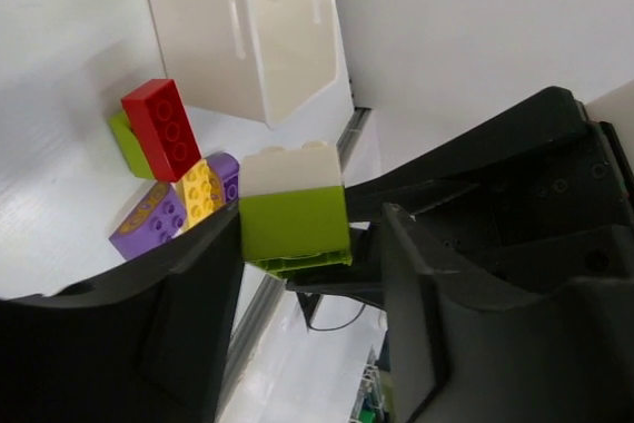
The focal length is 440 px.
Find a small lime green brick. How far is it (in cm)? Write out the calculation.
Location: (135, 158)
Endpoints: (115, 115), (143, 177)
Apparent span = sqrt((143 - 115)^2 + (177 - 115)^2) = 68 px
Actual span: about 4.7 cm
Depth = focal length * actual span / apparent span = 440 * 4.7 / 68 = 30.4 cm
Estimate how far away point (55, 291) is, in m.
0.27
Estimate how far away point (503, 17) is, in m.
0.63
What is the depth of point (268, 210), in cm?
13.1
